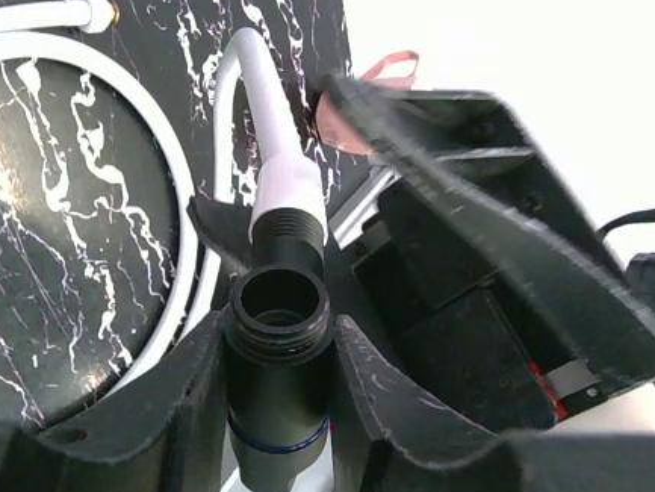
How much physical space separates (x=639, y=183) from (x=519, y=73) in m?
0.191

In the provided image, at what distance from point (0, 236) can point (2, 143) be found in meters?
0.056

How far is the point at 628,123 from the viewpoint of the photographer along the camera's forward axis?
0.684m

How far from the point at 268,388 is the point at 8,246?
0.943 ft

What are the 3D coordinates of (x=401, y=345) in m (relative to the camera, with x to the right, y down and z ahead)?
(0.027, 0.036, 0.218)

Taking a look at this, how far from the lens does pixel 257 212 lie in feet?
0.547

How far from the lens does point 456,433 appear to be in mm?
75

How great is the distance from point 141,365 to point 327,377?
14.05 inches

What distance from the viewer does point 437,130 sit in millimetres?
191

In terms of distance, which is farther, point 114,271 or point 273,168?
point 114,271

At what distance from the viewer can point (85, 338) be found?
40.7 centimetres

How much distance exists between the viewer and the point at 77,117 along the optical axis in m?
0.380

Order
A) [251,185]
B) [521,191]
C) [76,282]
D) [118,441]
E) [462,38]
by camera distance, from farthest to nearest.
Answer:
[462,38] → [251,185] → [76,282] → [521,191] → [118,441]

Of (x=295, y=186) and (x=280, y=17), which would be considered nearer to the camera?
(x=295, y=186)

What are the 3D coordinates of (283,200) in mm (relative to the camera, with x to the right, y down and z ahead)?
(-13, -13, 165)

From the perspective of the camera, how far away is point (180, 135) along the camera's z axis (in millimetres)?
469

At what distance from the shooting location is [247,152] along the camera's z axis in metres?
0.552
